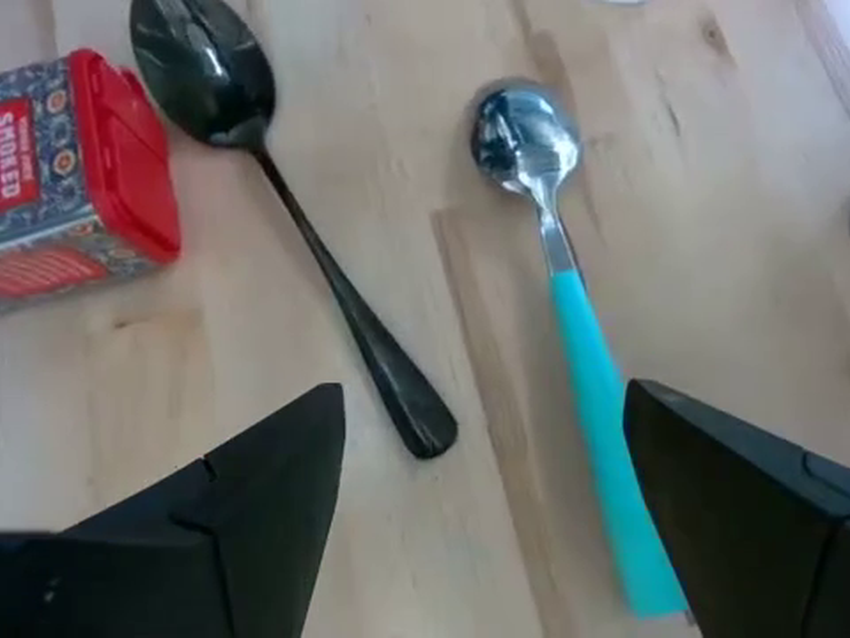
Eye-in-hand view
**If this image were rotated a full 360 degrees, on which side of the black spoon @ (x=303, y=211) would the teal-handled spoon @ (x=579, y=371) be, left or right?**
right

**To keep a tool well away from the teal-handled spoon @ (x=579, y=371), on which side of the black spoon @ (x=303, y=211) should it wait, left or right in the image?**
left

